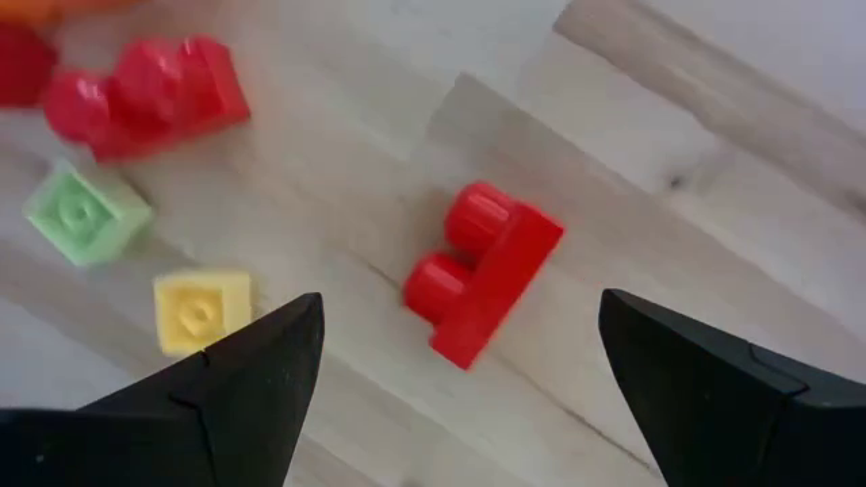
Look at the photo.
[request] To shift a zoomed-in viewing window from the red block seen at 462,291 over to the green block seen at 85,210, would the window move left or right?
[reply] Left.
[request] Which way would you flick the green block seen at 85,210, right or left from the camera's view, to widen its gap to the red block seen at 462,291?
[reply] Left.
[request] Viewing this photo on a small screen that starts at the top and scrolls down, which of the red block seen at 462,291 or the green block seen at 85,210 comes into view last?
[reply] The red block.
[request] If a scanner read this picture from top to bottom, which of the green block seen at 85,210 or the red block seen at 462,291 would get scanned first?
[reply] The green block.
